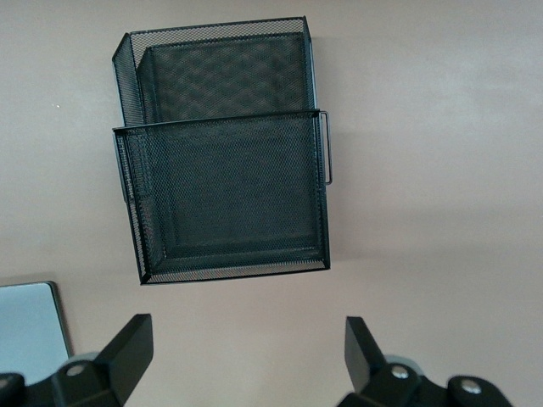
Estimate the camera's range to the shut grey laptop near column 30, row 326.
Maybe 58.9 cm.
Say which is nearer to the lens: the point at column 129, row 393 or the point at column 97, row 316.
The point at column 129, row 393 is in front.
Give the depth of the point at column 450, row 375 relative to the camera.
Close to 61.2 cm.
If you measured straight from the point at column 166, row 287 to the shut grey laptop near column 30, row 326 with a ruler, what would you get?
Somewhere around 26.2 cm.
